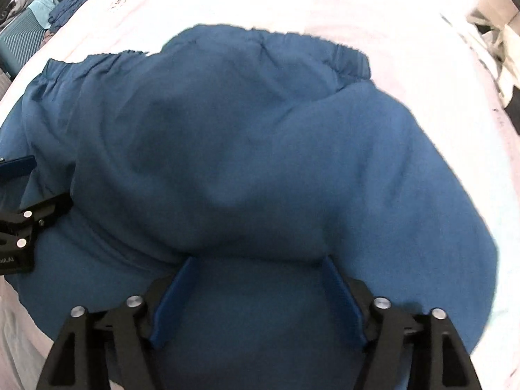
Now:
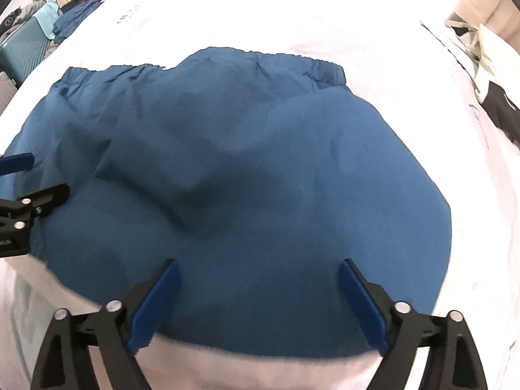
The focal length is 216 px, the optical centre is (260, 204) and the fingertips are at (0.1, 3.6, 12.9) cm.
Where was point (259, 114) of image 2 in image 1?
[265, 120]
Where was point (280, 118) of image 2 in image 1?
[295, 121]
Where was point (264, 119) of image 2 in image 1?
[273, 125]
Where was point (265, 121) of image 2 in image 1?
[274, 128]
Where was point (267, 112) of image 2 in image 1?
[276, 115]
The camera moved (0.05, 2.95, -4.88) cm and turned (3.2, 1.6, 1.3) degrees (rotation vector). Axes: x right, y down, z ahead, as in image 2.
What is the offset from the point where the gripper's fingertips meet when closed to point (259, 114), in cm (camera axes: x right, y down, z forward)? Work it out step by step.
In image 1: (265, 120)
Lens distortion: too large to triangulate
Estimated depth ~ 13.8 cm
Right of the camera ~ -0.1 cm
Down from the camera ~ -6.1 cm
Offset = (right, down, depth) - fingertips = (-0.1, -6.1, 13.8) - (0.1, 3.6, 12.9) = (-0.2, -9.7, 0.9) cm
Would the fingertips close on that exact spot? no
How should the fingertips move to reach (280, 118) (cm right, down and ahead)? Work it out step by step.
In image 1: (295, 121)
Lens distortion: too large to triangulate
Estimated depth ~ 13.7 cm
Right of the camera ~ 1.4 cm
Down from the camera ~ -5.9 cm
Offset = (right, down, depth) - fingertips = (1.4, -5.9, 13.7) - (0.1, 3.6, 12.9) = (1.3, -9.5, 0.8) cm
Would the fingertips close on that exact spot? no
